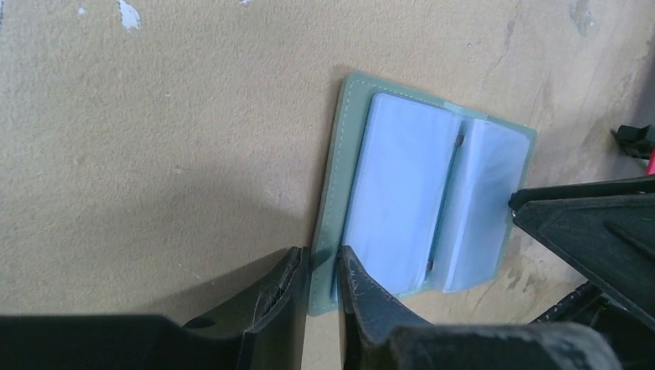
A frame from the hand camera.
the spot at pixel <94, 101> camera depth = 4.1 inches.
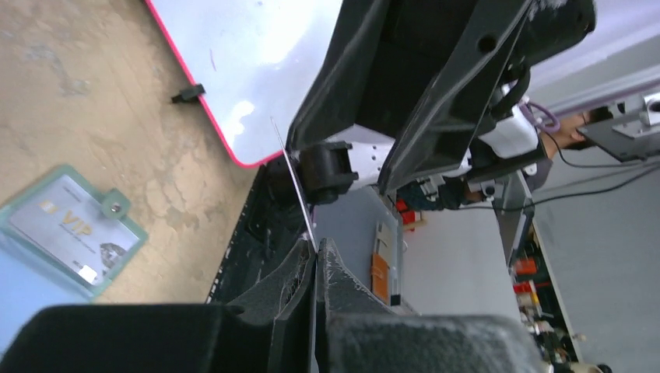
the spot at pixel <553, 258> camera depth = 119.3 inches.
